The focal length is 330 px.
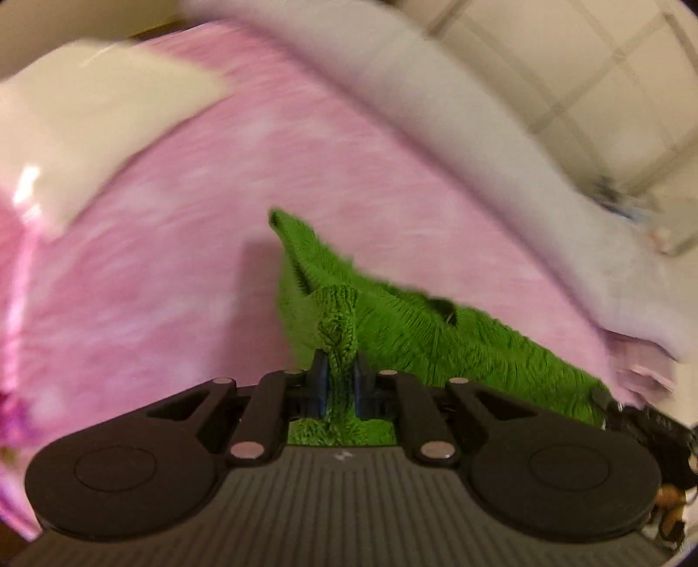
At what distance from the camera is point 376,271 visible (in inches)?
16.87

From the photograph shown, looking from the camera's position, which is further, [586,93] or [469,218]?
[586,93]

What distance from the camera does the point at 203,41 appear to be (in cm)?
43.9

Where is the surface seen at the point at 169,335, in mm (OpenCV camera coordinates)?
(-150, 47, 254)

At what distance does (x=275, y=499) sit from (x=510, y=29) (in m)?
2.031

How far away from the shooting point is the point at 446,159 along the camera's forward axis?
0.612 m

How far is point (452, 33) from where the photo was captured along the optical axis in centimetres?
135.0

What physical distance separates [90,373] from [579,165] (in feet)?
7.939

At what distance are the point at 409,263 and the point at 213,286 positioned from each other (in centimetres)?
28.1

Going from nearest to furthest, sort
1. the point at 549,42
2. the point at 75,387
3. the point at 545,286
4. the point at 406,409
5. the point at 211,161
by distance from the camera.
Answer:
the point at 406,409 → the point at 75,387 → the point at 211,161 → the point at 545,286 → the point at 549,42

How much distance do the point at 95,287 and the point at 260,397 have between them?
0.243m

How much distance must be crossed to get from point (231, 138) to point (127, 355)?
30.4 centimetres

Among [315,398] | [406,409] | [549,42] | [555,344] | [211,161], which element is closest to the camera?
[406,409]

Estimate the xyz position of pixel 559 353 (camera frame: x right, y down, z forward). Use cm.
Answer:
(49.5, 16.4, 61.8)

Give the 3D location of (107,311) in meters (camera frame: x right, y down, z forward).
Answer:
(-0.202, 0.026, 0.227)

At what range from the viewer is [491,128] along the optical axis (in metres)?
0.658

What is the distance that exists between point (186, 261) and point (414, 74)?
56.3 cm

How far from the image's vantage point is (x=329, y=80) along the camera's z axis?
56.0 centimetres

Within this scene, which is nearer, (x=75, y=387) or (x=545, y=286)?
(x=75, y=387)

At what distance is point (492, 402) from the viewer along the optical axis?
3.26 inches

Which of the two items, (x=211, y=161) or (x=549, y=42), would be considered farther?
(x=549, y=42)

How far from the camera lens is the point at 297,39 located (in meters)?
0.503

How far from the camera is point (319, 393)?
0.331 ft
